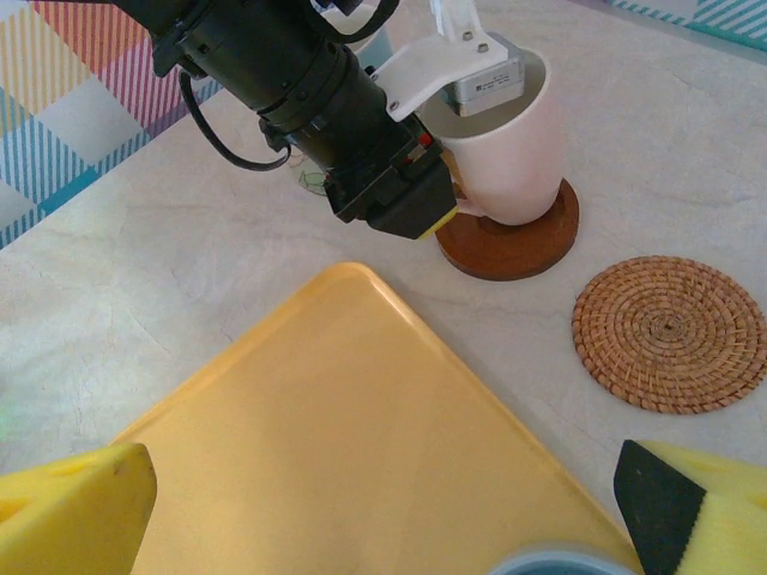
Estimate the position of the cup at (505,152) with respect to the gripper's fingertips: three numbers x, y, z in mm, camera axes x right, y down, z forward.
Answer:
(73, -115, 183)
